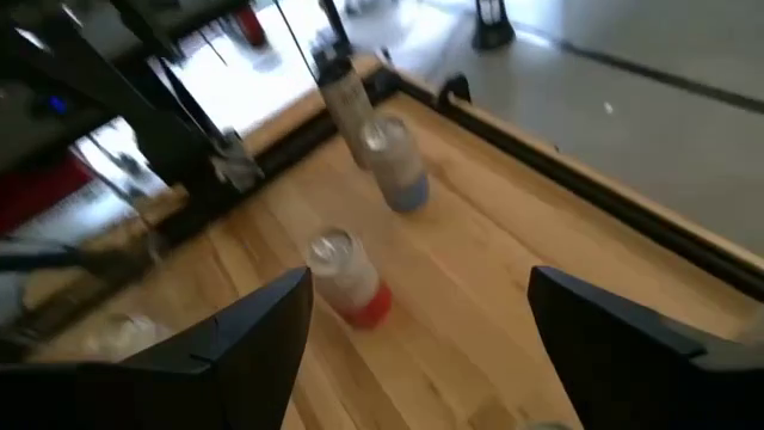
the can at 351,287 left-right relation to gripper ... left
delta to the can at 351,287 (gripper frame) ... 4.8 cm to the left, 13.9 cm down and 22.8 cm forward
